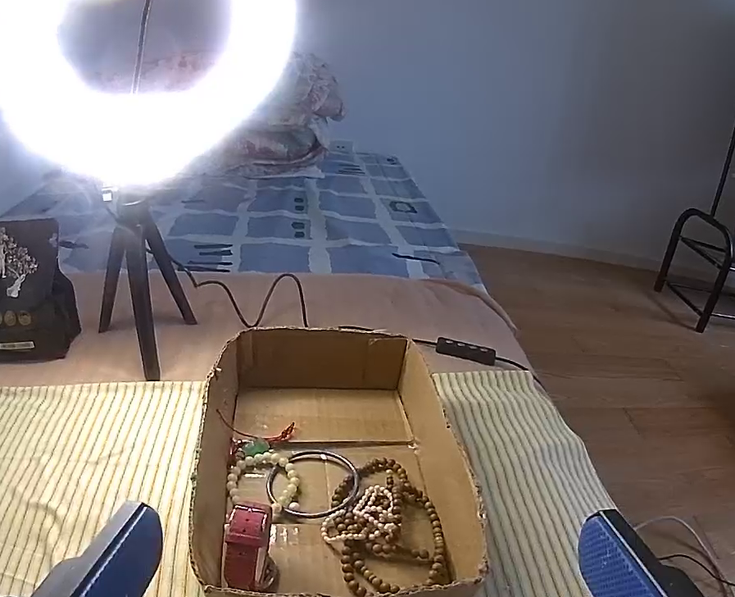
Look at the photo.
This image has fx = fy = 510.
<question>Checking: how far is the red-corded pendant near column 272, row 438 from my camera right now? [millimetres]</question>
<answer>Its depth is about 404 mm.</answer>
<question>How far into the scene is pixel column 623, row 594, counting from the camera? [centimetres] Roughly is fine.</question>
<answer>Roughly 8 cm.</answer>
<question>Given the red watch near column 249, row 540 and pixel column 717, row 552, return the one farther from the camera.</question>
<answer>Pixel column 717, row 552 lies farther out.</answer>
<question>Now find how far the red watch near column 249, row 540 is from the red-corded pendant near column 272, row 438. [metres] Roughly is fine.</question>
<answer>About 0.15 m, straight-line.</answer>
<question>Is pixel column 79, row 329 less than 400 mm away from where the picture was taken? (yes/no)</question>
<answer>no</answer>
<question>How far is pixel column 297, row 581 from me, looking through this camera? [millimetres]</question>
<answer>Close to 290 mm.</answer>
